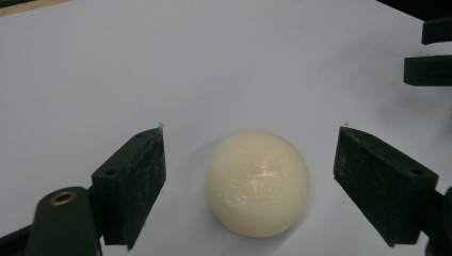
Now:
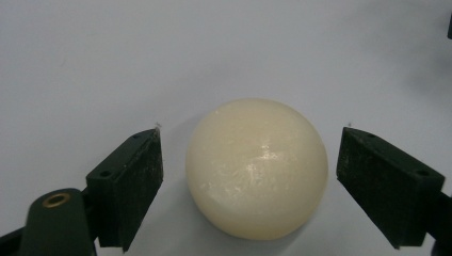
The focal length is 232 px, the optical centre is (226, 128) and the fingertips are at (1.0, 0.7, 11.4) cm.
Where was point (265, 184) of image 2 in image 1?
[265, 193]
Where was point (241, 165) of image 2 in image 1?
[247, 180]
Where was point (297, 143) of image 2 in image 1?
[288, 164]
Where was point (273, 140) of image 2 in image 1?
[270, 162]
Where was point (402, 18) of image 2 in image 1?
[375, 61]
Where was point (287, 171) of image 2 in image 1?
[280, 184]
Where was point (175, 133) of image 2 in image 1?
[192, 158]
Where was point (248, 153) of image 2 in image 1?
[252, 171]
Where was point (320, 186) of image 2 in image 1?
[304, 196]
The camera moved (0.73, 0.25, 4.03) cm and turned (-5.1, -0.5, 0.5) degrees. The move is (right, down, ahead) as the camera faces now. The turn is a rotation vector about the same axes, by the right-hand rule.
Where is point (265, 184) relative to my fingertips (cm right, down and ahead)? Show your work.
Same point in image 1: (265, 193)
Lens distortion: small
Without the rotation = (265, 193) rotated by (5.1, 0.5, -0.5) degrees = (267, 171)
Shift in y = 171 - 184 = -13 px
Pixels from centre = 171 - 128 = 43 px
Depth = (focal length * move down - pixels from centre * move ahead) / shift = (232 * 0.25 - 43 * 4.03) / (-13) = (58 - 173.29) / (-13) = -115.29 / (-13) = 8.9 cm
Right of the camera = (x - centre x) * depth / focal length = (265 - 226) * 8.9 / 232 = 1.5 cm
Down from the camera = (y - centre y) * depth / focal length = (184 - 128) * 8.9 / 232 = 2.1 cm
From the fingertips = (right, down, depth) - fingertips = (1.5, 2.1, 8.9) - (1.0, 0.7, 11.4) = (0.5, 1.4, -2.5) cm
Between the fingers? maybe
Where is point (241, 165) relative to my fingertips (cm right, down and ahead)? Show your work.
Same point in image 1: (247, 180)
Lens distortion: small
Without the rotation = (247, 180) rotated by (5.1, 0.5, -0.5) degrees = (249, 159)
Shift in x = 249 - 241 = 8 px, too small to triangulate
Depth ≈ 9.8 cm
Right of the camera = (x - centre x) * depth / focal length = (241 - 226) * 9.8 / 232 = 0.6 cm
Down from the camera = (y - centre y) * depth / focal length = (165 - 128) * 9.8 / 232 = 1.6 cm
From the fingertips = (right, down, depth) - fingertips = (0.6, 1.6, 9.8) - (1.0, 0.7, 11.4) = (-0.4, 0.9, -1.6) cm
Between the fingers? yes
